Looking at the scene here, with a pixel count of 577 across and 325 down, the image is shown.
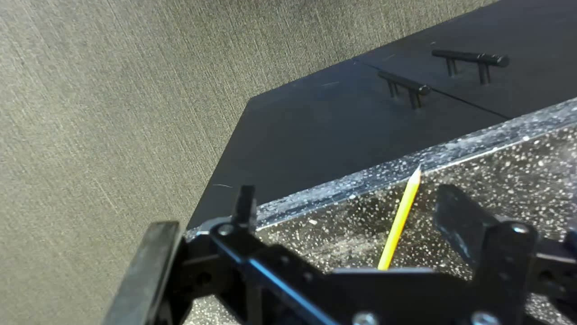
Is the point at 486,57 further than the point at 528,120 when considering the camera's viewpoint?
Yes

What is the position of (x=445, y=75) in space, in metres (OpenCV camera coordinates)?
(0.223, -0.126, 0.472)

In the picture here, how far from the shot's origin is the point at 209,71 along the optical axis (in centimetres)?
106.4

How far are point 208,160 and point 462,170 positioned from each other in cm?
103.5

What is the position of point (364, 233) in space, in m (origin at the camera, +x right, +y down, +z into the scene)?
(0.057, 0.053, 0.251)

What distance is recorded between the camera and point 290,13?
3.273 ft

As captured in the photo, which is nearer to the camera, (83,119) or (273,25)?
(273,25)

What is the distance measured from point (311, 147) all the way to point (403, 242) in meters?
0.178

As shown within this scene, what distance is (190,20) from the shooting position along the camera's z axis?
3.298ft

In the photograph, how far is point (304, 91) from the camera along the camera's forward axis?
0.759 m

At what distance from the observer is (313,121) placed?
0.503 metres

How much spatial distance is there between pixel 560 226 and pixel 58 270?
5.412 feet

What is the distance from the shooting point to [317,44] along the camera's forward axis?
103.1cm

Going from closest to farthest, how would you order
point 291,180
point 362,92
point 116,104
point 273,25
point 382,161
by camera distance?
point 382,161, point 291,180, point 362,92, point 273,25, point 116,104

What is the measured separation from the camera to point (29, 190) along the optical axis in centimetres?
122.3

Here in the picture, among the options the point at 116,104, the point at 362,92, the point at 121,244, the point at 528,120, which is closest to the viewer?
the point at 528,120

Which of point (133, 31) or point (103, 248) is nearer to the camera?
point (133, 31)

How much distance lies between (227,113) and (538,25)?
2.777ft

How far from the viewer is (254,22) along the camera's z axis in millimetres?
1008

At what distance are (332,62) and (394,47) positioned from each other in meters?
0.239

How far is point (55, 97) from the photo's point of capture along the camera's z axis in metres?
1.093

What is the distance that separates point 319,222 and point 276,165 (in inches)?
6.01

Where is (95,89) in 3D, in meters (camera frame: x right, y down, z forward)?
(-0.633, -0.241, 1.084)
